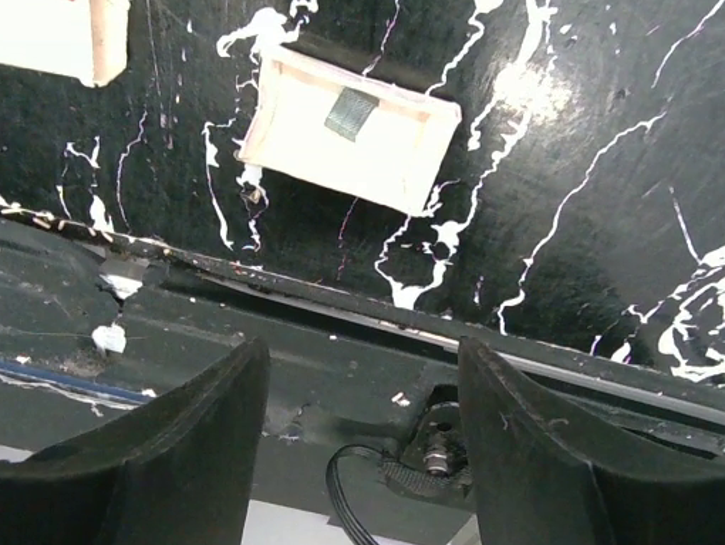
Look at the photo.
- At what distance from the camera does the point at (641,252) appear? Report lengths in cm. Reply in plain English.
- It's roughly 17.9 cm from the lens.
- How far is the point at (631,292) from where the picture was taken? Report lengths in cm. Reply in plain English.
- The point at (631,292) sits about 18.9 cm away.
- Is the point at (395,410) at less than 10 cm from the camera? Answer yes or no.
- No
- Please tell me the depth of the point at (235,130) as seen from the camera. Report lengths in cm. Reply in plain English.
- Looks like 16.4 cm.
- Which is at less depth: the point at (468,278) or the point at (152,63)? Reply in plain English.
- It's the point at (152,63).
